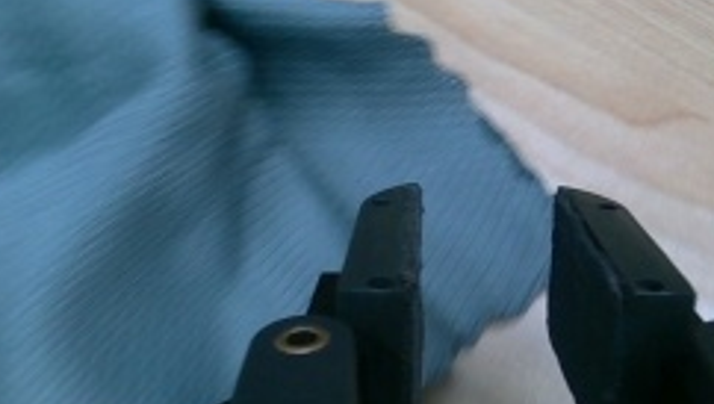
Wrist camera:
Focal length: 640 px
40 centimetres — is the cloth near (33, 134) closer than that to the camera? Write 1 for yes and 0 for no. 1
Please report the distance between the lens and the spot at (116, 81). (Unit: centimeters) 16.3
Tell me how far into the scene the spot at (134, 225) sits, measured from the camera. (Unit: centimeters) 13.7
I'd like the distance from the camera to the spot at (446, 281). (Unit: centimeters) 12.9
Camera-wise, the spot at (346, 104) or the spot at (252, 269), which is closer? spot at (252, 269)
Tell me how far into the scene the spot at (151, 328) sits, measured from the camera. (Unit: centimeters) 12.8
I need to know if the spot at (520, 190) is closer than 25 centimetres to the camera. Write 1 for yes and 0 for no. 1
